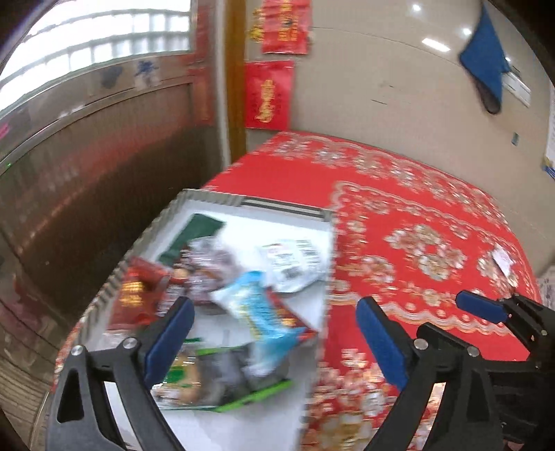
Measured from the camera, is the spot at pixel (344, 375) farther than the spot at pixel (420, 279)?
No
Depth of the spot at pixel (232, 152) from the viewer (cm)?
73.2
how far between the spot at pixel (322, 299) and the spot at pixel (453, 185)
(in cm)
59.7
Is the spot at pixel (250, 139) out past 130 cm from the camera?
No
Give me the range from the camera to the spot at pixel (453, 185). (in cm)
46.1
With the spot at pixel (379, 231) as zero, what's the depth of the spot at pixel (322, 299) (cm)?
-8.5
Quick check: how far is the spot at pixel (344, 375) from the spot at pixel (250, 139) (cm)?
79.5
